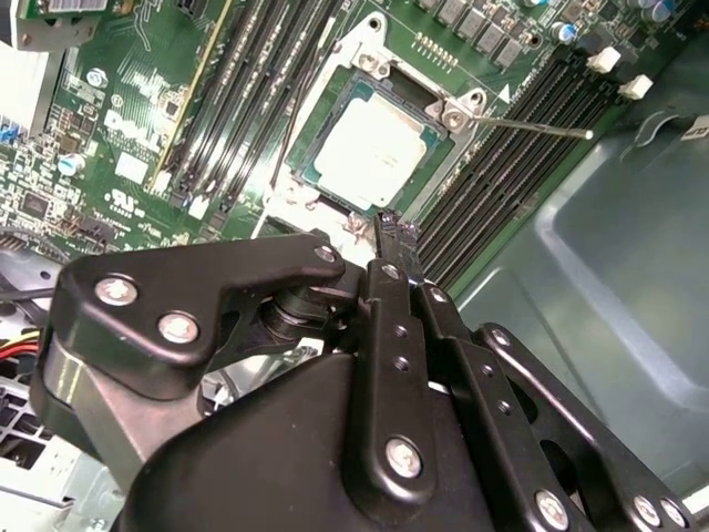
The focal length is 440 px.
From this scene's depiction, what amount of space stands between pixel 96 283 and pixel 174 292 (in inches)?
0.49

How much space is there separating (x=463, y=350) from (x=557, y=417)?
0.097ft

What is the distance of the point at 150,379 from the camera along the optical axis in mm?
67

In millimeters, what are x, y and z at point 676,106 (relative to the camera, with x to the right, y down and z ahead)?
(136, -65, 182)

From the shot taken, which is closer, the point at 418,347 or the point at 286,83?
the point at 418,347

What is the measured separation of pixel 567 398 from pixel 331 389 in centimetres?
6.6

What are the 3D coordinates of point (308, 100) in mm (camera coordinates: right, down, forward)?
(-20, -73, 198)

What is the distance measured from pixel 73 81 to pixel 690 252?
25.7cm

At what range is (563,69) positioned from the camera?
0.191 metres

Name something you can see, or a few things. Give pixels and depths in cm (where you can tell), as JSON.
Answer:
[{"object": "cpu", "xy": [376, 150], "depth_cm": 20.3}, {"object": "thin metal lever rod", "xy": [543, 126]}]

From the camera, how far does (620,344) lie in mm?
154

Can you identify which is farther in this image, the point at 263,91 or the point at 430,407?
the point at 263,91

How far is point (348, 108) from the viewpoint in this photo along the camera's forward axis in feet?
0.636

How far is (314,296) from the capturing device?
112mm

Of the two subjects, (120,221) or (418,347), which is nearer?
(418,347)

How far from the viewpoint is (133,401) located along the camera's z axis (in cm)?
6.7

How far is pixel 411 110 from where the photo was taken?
0.648 ft

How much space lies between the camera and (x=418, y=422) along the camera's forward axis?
0.238ft
